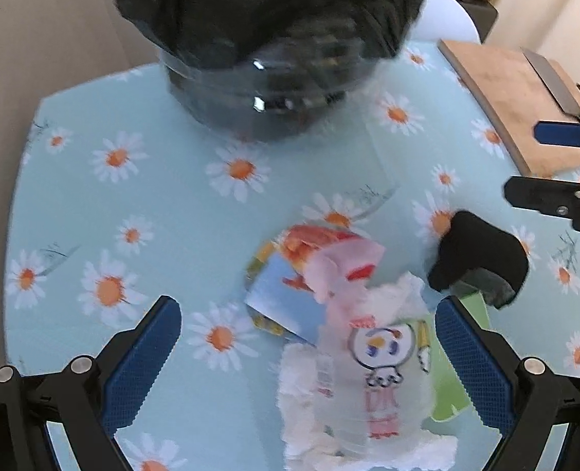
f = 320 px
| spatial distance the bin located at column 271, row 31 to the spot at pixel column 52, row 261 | 11 in. |
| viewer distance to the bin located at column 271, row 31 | 6 in. |
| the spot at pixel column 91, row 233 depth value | 10 in. |
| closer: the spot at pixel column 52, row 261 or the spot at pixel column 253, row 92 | The spot at pixel column 253, row 92. |
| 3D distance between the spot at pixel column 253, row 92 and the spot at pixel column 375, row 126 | 6 in. |
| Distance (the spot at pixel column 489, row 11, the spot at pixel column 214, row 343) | 48 in. |
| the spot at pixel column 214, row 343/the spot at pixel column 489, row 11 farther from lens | The spot at pixel column 489, row 11. |
